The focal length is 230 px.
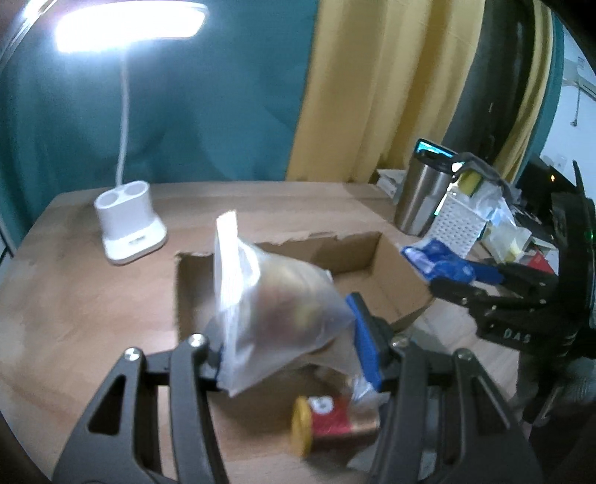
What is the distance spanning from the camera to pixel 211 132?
0.383 meters

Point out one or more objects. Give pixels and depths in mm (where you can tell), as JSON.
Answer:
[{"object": "clear zip bag", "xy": [271, 312]}, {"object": "open cardboard box", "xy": [387, 271], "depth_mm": 286}, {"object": "yellow-lidded red jar", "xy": [328, 424], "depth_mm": 126}]

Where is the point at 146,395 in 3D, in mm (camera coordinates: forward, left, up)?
(52, 51, -53)

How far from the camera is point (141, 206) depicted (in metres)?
0.277

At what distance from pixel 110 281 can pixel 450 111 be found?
810 mm

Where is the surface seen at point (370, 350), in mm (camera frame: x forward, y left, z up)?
(80, -29, -43)

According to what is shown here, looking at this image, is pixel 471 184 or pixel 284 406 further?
pixel 471 184

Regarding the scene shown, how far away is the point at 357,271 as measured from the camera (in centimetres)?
32.2

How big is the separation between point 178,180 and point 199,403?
48.5cm

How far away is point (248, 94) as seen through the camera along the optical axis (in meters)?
0.348

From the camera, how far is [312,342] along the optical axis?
9.5 centimetres

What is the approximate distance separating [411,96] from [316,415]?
67.9cm

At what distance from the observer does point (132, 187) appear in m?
0.276

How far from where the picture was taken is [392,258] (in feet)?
0.905

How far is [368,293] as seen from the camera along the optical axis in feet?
0.968

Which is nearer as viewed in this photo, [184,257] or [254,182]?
[184,257]

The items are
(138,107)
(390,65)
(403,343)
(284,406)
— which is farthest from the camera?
(390,65)

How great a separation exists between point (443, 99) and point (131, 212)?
28.67 inches
